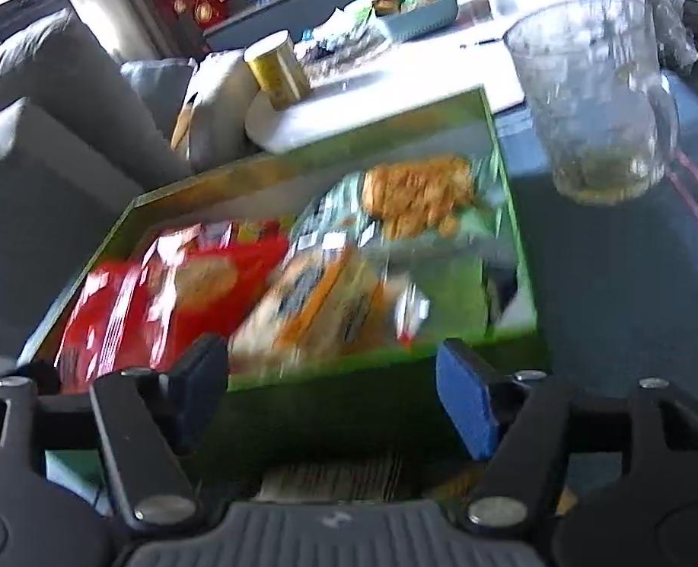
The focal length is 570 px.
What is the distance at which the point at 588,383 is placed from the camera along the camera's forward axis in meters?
0.221

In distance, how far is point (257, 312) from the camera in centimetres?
24.9

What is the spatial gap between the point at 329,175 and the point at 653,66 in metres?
0.215

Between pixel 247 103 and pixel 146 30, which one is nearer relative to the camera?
pixel 247 103

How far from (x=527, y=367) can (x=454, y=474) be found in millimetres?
59

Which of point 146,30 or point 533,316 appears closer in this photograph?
point 533,316

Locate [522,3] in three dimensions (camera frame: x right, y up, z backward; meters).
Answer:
(0.323, 0.501, -0.906)

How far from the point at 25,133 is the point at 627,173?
0.541m

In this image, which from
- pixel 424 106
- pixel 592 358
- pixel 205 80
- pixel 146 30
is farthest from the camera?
pixel 146 30

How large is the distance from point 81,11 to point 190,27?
0.494m

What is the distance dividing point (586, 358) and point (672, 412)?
160 millimetres

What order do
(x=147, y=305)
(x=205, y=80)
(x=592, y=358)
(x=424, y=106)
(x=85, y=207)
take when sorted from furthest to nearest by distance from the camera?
(x=205, y=80) → (x=85, y=207) → (x=424, y=106) → (x=147, y=305) → (x=592, y=358)

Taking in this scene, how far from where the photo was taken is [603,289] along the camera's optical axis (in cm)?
25.4

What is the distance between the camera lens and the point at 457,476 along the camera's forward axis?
0.209 metres

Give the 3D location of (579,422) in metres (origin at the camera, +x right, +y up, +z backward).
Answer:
(0.038, -0.024, -0.087)

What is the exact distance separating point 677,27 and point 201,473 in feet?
2.739

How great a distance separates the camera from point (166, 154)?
72.9cm

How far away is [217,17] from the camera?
7.204 feet

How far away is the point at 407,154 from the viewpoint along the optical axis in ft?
1.156

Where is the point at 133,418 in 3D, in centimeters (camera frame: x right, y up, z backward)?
(-3.2, -2.1, -8.0)

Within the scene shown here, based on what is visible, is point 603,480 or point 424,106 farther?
point 424,106

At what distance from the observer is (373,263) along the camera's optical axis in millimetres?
262

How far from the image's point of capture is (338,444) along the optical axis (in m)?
0.224
